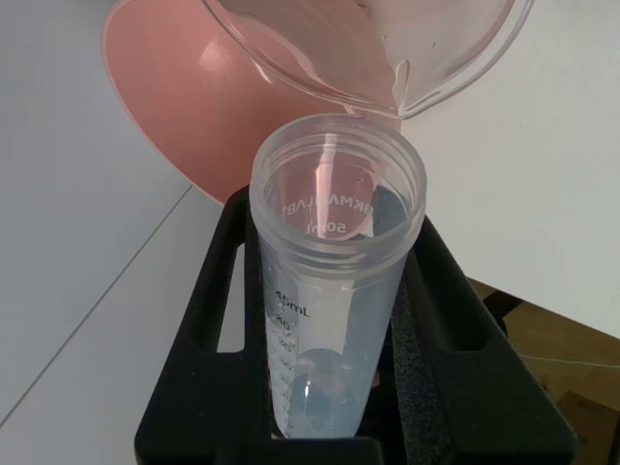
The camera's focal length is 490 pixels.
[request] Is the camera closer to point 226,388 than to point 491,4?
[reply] Yes.
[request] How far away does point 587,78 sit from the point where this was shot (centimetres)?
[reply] 20.8
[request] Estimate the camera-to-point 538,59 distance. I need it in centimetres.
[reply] 21.3
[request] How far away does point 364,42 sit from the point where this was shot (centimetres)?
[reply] 20.8
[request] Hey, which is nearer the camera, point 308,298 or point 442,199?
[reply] point 308,298
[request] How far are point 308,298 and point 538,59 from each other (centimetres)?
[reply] 17.3
